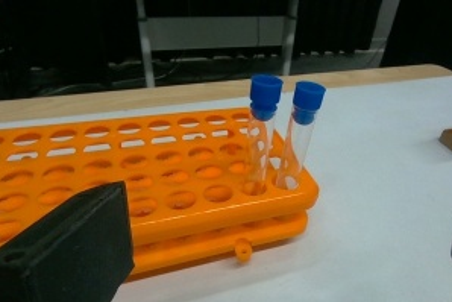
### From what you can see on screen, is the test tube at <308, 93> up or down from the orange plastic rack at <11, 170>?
up

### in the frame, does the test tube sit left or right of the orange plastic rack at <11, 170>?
right

